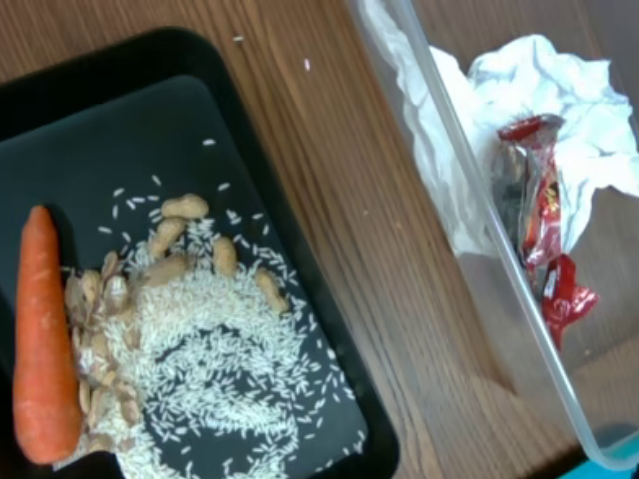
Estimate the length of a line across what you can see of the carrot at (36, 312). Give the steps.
Real size ≈ 12.8 cm
Endpoints: (27, 218), (52, 461)
Size in pixels = √((52 − 27)² + (461 − 218)²) = 244 px
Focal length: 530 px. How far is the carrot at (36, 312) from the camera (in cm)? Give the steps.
Depth = focal length × real size / size in pixels = 530 × 12.8 / 244 = 27.8 cm
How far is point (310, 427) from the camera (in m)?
0.328
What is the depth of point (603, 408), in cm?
38.1
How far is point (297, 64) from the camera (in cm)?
31.8
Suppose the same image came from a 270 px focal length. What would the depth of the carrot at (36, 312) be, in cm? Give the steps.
Depth = focal length × real size / size in pixels = 270 × 12.8 / 244 = 14.2 cm
